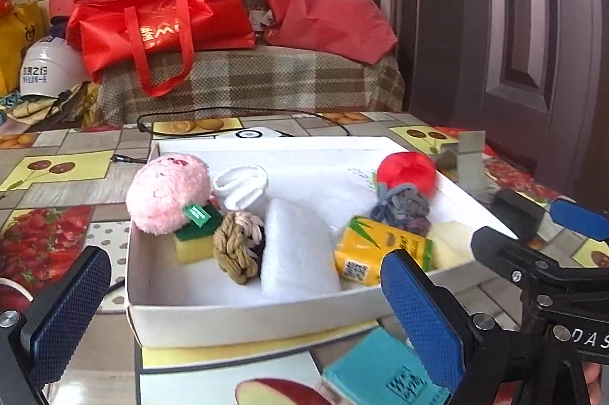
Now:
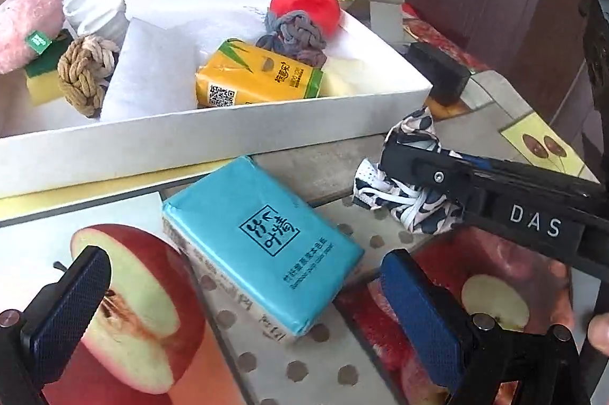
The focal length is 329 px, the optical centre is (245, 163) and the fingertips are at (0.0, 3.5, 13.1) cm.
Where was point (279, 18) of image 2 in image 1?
[390, 190]
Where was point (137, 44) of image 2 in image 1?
[285, 225]
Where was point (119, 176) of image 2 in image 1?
[275, 338]
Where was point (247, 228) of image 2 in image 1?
[391, 386]
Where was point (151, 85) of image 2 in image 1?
[303, 264]
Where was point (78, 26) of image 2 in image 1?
[224, 198]
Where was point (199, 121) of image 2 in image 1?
[349, 300]
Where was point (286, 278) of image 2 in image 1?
out of view
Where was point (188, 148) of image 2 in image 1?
[334, 318]
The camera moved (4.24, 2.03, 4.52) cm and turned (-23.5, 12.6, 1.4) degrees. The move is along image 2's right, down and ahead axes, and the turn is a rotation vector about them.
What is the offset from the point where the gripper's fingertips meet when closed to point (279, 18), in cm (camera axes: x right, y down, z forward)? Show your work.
In image 1: (390, 190)
Lens distortion: too large to triangulate
Estimated depth ≈ 24.8 cm
Right of the camera ≈ 2.7 cm
Down from the camera ≈ -11.8 cm
Offset = (right, down, depth) − fingertips = (2.7, -11.8, 24.8) − (0.0, 3.5, 13.1) = (2.7, -15.3, 11.7) cm
If I closed now, would that point be between the fingertips? no
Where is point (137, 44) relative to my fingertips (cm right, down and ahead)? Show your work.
In image 1: (285, 225)
Lens distortion: too large to triangulate
Estimated depth ≈ 18.2 cm
Right of the camera ≈ -6.5 cm
Down from the camera ≈ -7.2 cm
Offset = (right, down, depth) − fingertips = (-6.5, -7.2, 18.2) − (0.0, 3.5, 13.1) = (-6.5, -10.7, 5.1) cm
If I closed now, would that point be between the fingertips? no
